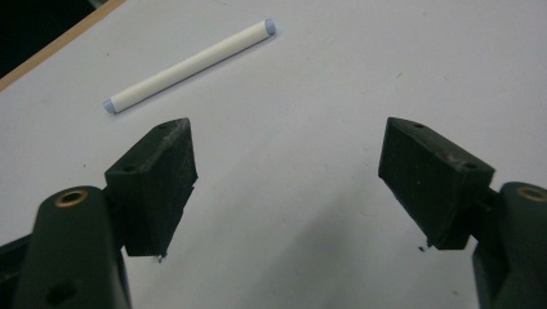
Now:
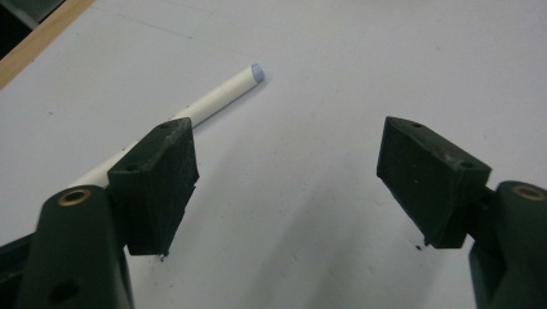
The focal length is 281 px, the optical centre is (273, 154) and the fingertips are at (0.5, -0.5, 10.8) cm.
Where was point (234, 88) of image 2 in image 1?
[249, 36]
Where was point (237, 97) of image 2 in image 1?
[251, 45]
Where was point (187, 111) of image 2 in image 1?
[206, 51]
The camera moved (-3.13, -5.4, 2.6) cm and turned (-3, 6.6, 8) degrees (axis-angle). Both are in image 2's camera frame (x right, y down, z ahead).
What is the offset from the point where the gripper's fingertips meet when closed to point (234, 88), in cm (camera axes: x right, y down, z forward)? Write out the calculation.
Same point in image 1: (249, 36)
Lens distortion: small
Corrected for the turn = (249, 36) rotated by (3, -6.6, -8) degrees = (197, 23)
Disparity in y = 23 - 88 = -65 px
Pixels from centre = 23 - 154 = -131 px
Depth = (focal length * move down - pixels from centre * move ahead) / disparity = (281 * (-5.4) - (-131) * 2.6) / (-65) = (-1517.4 - (-340.6)) / (-65) = -1176.8 / (-65) = 18.1 cm
Right of the camera = (x - centre x) * depth / focal length = (234 - 273) * 18.1 / 281 = -2.5 cm
Down from the camera = (y - centre y) * depth / focal length = (88 - 154) * 18.1 / 281 = -4.3 cm
From the fingertips = (right, down, depth) - fingertips = (-2.5, -4.3, 18.1) - (0.5, -0.5, 10.8) = (-3.0, -3.8, 7.3) cm
Between the fingers? no
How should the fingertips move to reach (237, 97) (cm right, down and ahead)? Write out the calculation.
Same point in image 1: (251, 45)
Lens distortion: small
Corrected for the turn = (251, 45) rotated by (3, -6.6, -8) degrees = (200, 32)
Disparity in y = 32 - 97 = -65 px
Pixels from centre = 32 - 154 = -122 px
Depth = (focal length * move down - pixels from centre * move ahead) / disparity = (281 * (-5.4) - (-122) * 2.6) / (-65) = (-1517.4 - (-317.2)) / (-65) = -1200.2 / (-65) = 18.5 cm
Right of the camera = (x - centre x) * depth / focal length = (237 - 273) * 18.5 / 281 = -2.4 cm
Down from the camera = (y - centre y) * depth / focal length = (97 - 154) * 18.5 / 281 = -3.8 cm
From the fingertips = (right, down, depth) - fingertips = (-2.4, -3.8, 18.5) - (0.5, -0.5, 10.8) = (-2.9, -3.3, 7.7) cm
Between the fingers? no
